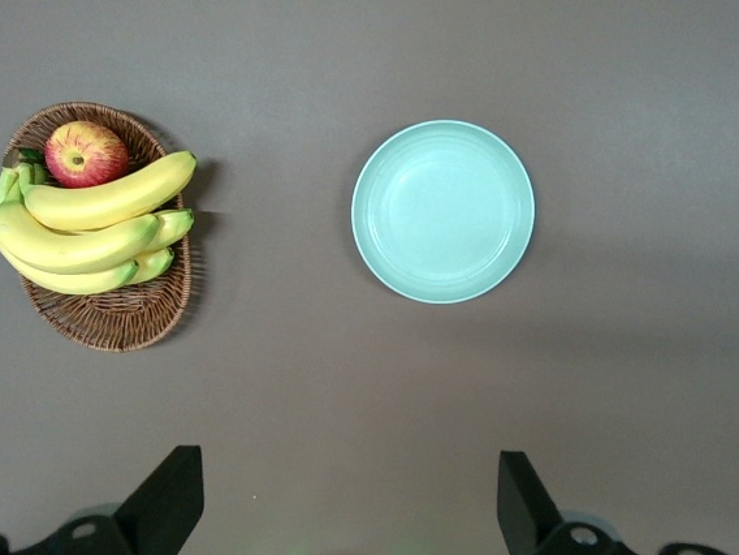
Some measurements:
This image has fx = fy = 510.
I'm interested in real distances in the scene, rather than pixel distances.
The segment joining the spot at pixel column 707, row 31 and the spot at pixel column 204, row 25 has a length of 53.4 cm.
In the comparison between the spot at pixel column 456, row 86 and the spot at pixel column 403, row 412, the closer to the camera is the spot at pixel column 456, row 86.
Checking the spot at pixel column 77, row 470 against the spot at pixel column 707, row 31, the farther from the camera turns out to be the spot at pixel column 77, row 470.
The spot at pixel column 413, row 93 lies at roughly 55.3 cm from the camera.
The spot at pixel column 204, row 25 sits 55.1 cm from the camera.
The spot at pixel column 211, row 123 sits 57.3 cm from the camera.
